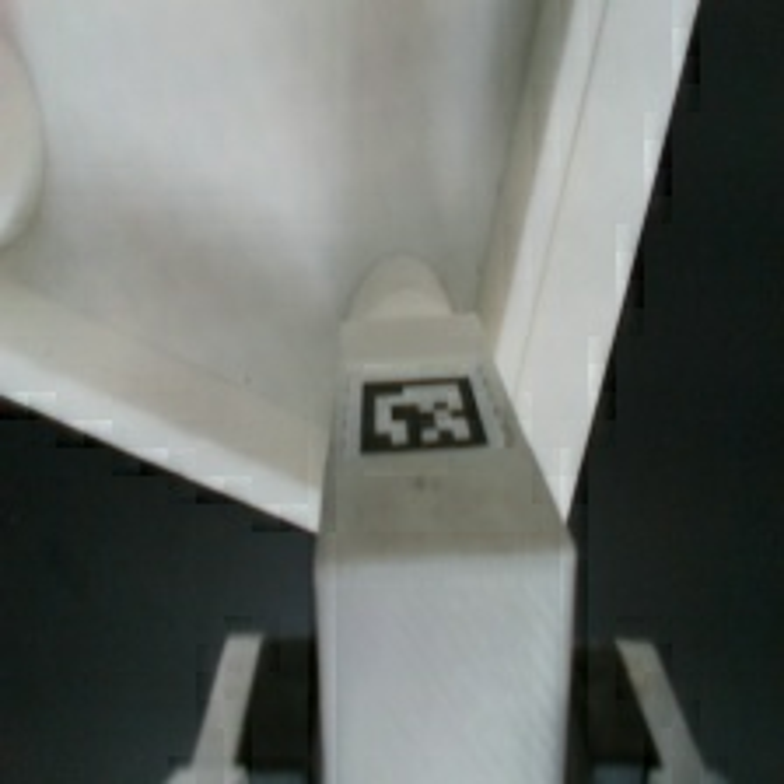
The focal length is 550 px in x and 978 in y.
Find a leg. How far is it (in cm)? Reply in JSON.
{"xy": [428, 526], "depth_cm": 7.3}
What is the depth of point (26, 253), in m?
0.151
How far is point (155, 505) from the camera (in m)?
0.169
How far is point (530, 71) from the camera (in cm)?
14.9
